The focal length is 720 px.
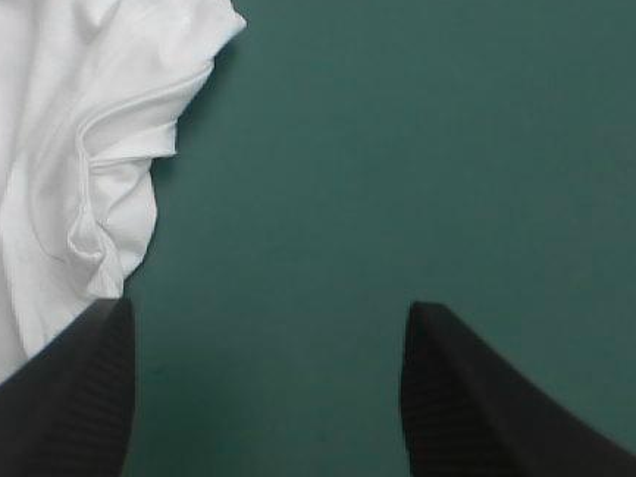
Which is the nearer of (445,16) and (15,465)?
(15,465)

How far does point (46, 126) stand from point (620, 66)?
13.28 inches

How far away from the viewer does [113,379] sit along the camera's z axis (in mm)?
107

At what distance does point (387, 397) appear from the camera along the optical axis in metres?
0.386

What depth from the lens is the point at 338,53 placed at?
1.364 ft

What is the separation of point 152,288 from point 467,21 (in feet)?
0.801

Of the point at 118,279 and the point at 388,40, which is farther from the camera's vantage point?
the point at 388,40

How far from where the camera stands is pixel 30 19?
1.250 feet

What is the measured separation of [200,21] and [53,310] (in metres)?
0.166

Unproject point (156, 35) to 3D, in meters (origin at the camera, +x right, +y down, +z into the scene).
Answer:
(-0.082, -0.103, 0.359)

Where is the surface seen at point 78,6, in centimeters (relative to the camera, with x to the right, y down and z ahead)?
(-12.3, -11.9, 35.8)

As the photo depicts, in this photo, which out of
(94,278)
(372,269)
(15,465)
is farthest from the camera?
(372,269)

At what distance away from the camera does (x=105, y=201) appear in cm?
34.6

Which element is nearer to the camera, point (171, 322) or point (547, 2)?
point (171, 322)

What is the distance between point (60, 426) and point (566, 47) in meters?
0.426

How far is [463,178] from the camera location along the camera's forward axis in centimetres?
41.7

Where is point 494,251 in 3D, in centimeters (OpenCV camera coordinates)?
(9.6, 0.7, 41.2)

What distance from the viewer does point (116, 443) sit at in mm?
113

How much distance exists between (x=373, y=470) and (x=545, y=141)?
207 millimetres

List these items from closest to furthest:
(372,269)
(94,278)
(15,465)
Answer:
1. (15,465)
2. (94,278)
3. (372,269)

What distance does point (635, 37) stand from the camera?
1.497 ft

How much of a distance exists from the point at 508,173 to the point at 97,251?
0.770 feet

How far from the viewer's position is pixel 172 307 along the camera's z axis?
372mm
